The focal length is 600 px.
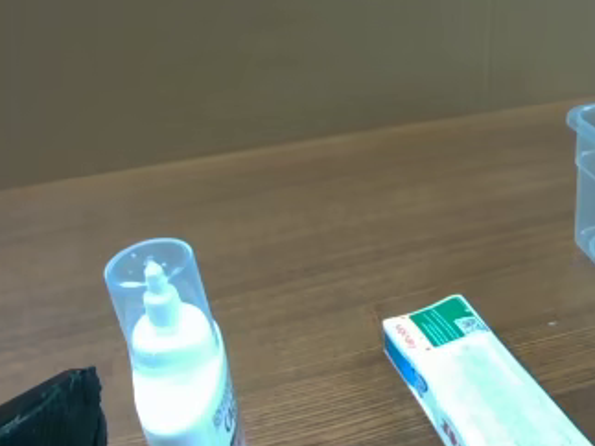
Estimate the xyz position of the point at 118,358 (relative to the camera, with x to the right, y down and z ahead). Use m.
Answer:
(-0.107, 0.082, 0.394)

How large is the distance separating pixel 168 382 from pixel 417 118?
0.487m

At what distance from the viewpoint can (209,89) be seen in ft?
1.951

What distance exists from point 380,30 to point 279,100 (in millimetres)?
124

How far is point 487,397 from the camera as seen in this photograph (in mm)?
275

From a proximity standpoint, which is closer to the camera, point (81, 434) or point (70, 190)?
point (81, 434)

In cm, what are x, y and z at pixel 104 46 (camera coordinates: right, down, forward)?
(-17.2, -16.0, 56.5)

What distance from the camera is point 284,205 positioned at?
52.5 centimetres

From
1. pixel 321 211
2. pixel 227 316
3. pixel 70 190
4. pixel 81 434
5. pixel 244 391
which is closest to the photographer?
pixel 81 434

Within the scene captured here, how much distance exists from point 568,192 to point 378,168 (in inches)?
6.88

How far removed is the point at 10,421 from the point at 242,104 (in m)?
0.543

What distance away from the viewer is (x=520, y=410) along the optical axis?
0.262 m

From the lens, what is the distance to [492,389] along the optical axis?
27.7 centimetres

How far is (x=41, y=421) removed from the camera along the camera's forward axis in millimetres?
87

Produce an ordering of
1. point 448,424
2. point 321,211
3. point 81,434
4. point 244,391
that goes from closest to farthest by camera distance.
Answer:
1. point 81,434
2. point 448,424
3. point 244,391
4. point 321,211

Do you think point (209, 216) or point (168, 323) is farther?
point (209, 216)

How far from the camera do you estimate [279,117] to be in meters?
0.617

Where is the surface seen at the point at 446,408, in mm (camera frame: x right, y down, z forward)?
(71, 87, 279)

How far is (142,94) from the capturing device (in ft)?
1.941

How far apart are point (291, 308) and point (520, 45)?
0.399 meters

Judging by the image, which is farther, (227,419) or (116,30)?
(116,30)

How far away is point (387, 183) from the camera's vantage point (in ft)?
1.745

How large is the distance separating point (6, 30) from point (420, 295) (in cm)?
42.5
